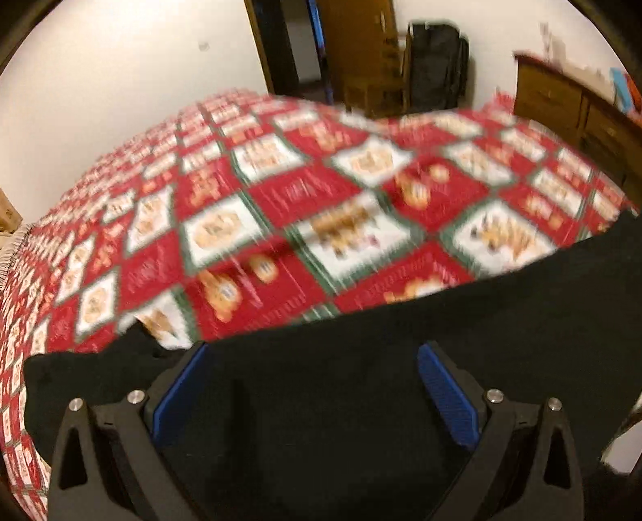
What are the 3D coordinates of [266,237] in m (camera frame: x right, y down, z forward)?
(-0.049, -0.021, 0.220)

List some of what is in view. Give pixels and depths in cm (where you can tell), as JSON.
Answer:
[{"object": "black bag", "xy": [438, 61]}, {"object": "black pants", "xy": [362, 362], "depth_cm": 12.1}, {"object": "dark open doorway", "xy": [289, 45]}, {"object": "wooden dresser", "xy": [574, 106]}]

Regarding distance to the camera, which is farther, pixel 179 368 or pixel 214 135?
pixel 214 135

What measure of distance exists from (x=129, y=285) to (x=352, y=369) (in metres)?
0.25

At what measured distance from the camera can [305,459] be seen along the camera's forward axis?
0.09 meters

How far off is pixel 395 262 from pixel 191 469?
0.19m

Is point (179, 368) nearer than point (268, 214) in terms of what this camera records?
Yes

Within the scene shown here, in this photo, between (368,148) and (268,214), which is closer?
(268,214)

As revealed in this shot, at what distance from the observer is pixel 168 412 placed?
57 millimetres

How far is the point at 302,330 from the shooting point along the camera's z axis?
0.14 m

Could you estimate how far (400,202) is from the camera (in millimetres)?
215

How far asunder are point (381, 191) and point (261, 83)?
2.30 metres

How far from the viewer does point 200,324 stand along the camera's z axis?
0.17 metres

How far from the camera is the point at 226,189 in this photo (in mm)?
291

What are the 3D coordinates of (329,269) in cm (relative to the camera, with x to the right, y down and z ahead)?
(0.6, 0.7, 18.7)

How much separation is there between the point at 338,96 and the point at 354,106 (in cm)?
96.6

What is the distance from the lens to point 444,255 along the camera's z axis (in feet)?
0.57

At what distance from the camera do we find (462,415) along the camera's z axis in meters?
0.06
